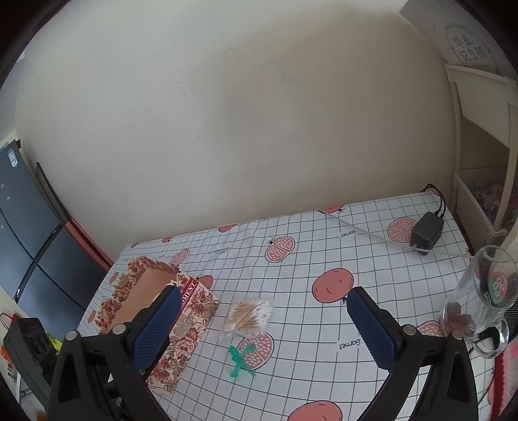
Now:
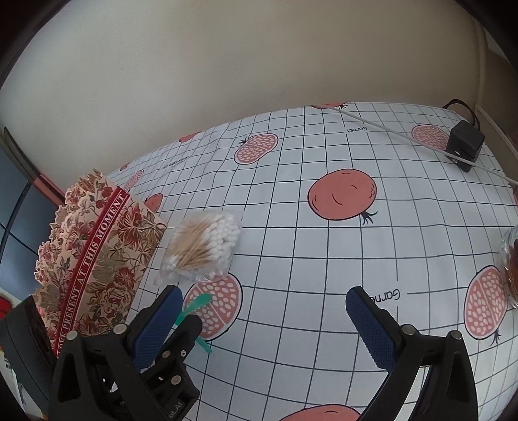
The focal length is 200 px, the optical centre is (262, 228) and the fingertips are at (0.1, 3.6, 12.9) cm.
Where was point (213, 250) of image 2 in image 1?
[258, 321]
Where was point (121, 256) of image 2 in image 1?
[191, 321]
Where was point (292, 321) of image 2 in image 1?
[301, 357]
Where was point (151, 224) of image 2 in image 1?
[210, 300]
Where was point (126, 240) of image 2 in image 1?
[195, 311]
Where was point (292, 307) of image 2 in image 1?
[301, 350]
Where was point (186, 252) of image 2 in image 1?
[241, 321]
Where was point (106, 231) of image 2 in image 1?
[184, 305]
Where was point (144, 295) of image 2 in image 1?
[206, 346]
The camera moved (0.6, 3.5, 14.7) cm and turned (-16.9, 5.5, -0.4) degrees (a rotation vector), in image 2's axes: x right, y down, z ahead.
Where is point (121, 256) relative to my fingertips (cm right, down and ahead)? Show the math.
In image 1: (191, 321)
Lens distortion: too large to triangulate
Depth: about 18.8 cm
Right of the camera: about -16.5 cm
Down from the camera: about 3.3 cm
From the fingertips = (right, down, depth) - fingertips = (-16.5, 3.3, 18.8) - (0.1, 3.6, 12.9) = (-16.6, -0.3, 5.9) cm
Between the fingers? no
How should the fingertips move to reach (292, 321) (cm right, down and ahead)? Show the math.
In image 1: (301, 357)
Lens distortion: too large to triangulate
Depth: about 13.9 cm
Right of the camera: about 2.3 cm
Down from the camera: about 7.1 cm
From the fingertips = (right, down, depth) - fingertips = (2.3, 7.1, 13.9) - (0.1, 3.6, 12.9) = (2.2, 3.5, 1.0) cm
Between the fingers? no
